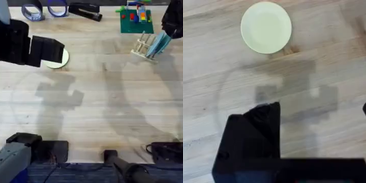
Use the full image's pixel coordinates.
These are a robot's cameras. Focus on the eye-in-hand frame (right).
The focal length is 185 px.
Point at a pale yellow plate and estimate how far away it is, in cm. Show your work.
Location: (266, 26)
Opposite edges: (240, 28), (292, 28)
Size in pixels = 292 − 240 = 52 px
Physical size ≈ 11.7 cm
Depth = focal length × physical size / size in pixels = 185 × 11.7 / 52 = 41.6 cm
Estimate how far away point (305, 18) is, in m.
0.429
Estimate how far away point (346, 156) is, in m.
0.461
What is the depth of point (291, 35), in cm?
43.0
